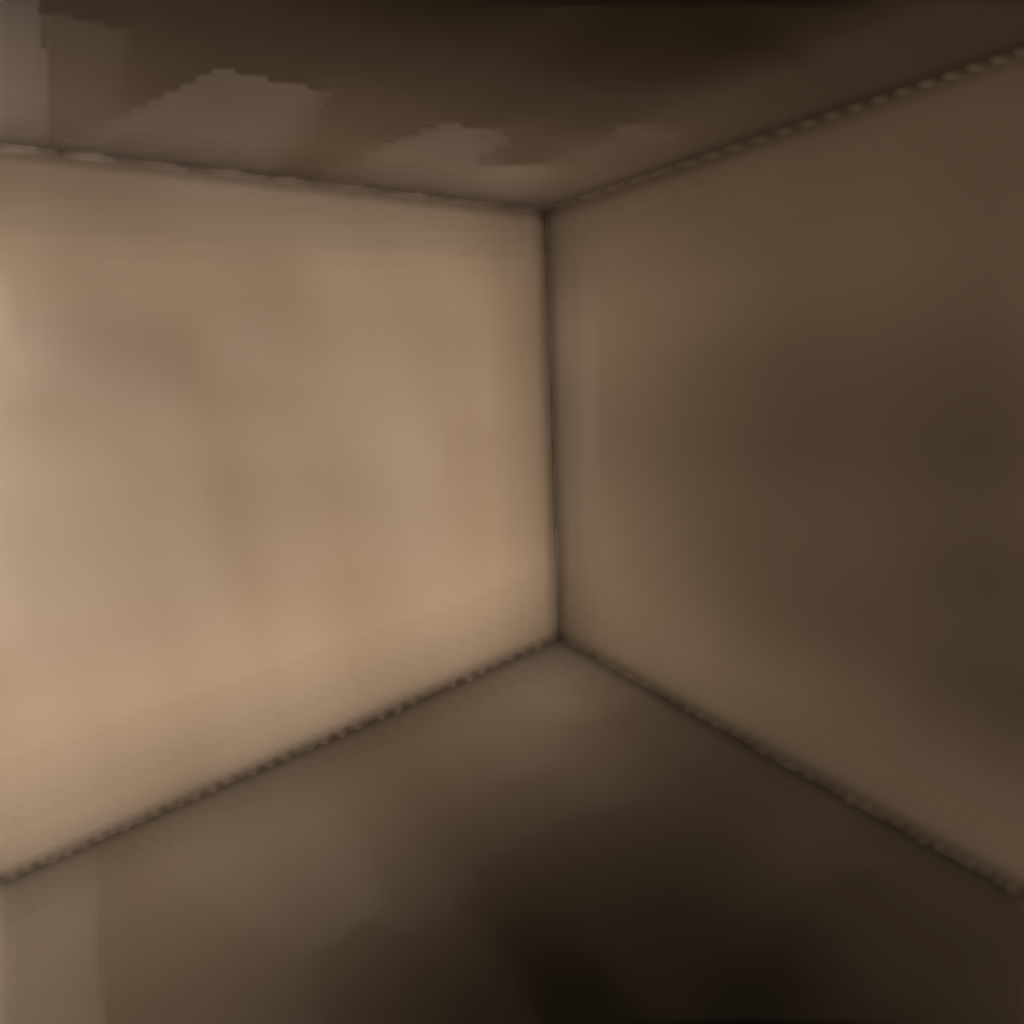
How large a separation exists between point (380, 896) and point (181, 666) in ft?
0.35

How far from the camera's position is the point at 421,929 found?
165 millimetres

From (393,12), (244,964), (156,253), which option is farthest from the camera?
(156,253)

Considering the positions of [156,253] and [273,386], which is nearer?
[156,253]

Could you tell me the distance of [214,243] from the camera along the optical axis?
7.48 inches

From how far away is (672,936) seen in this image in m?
0.16

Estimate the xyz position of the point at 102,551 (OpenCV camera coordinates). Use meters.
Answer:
(-0.134, 0.013, 0.188)

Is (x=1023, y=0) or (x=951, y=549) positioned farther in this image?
(x=951, y=549)

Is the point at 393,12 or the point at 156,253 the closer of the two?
the point at 393,12

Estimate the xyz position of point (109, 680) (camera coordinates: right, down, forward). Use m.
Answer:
(-0.138, 0.058, 0.196)

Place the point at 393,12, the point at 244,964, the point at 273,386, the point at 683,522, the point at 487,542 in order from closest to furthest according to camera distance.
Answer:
the point at 393,12, the point at 244,964, the point at 273,386, the point at 683,522, the point at 487,542

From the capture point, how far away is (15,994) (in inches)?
6.05

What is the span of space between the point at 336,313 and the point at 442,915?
206mm

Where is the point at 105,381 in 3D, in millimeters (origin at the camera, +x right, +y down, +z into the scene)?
(-127, -41, 180)

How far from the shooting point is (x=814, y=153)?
0.561ft

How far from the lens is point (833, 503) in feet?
0.62

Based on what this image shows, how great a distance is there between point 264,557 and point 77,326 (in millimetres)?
94

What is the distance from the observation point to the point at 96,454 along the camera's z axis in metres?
0.18

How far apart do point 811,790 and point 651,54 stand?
0.23 metres

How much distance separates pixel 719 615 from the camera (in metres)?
0.23

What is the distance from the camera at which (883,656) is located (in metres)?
0.18

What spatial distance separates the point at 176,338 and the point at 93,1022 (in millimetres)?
192

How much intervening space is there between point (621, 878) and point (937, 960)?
8.2cm
